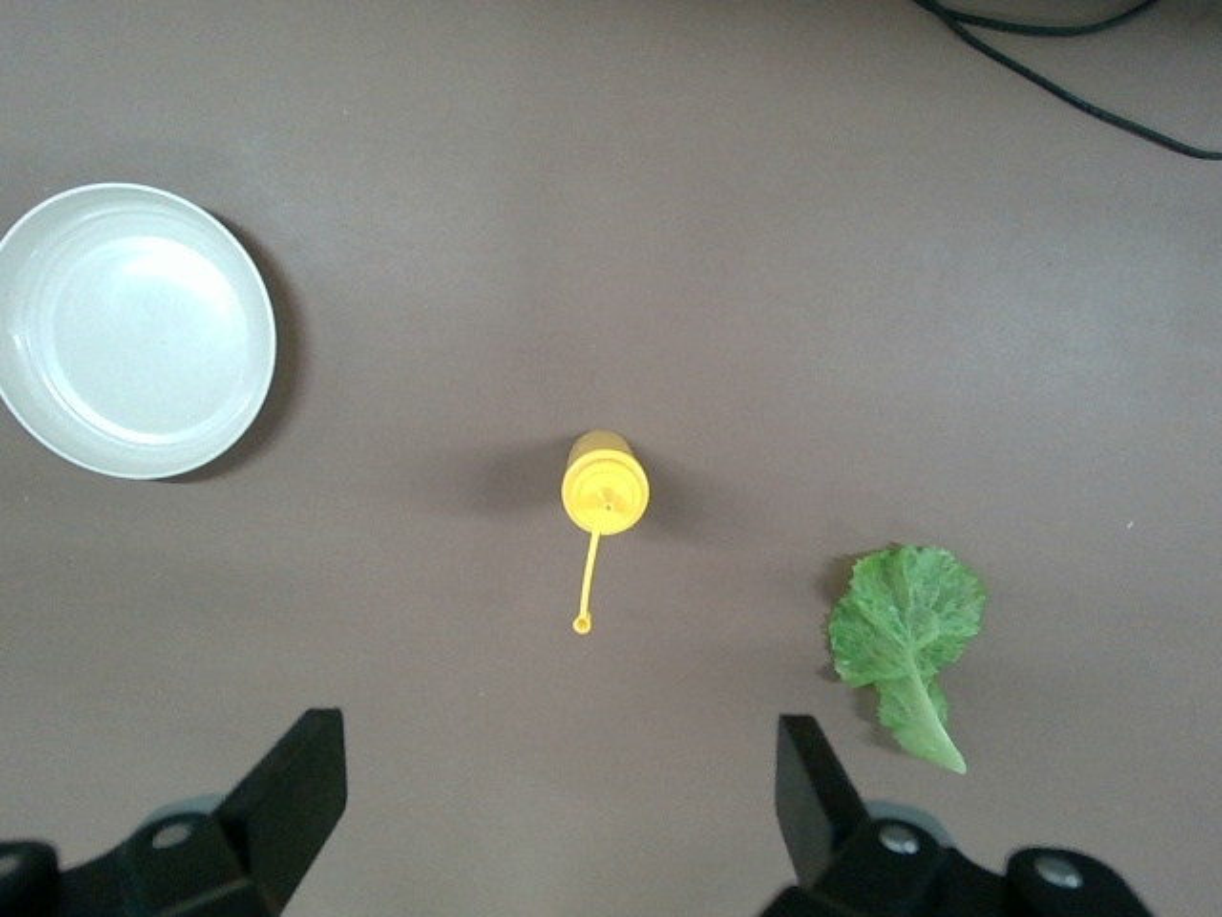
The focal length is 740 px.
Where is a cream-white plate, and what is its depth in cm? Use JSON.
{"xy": [138, 325], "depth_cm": 52.0}
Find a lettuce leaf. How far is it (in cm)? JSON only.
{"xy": [905, 619], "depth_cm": 54.6}
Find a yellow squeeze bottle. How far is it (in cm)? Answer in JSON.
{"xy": [604, 491], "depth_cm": 39.5}
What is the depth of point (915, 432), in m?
0.55
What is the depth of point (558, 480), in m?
0.55
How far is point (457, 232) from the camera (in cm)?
52.1
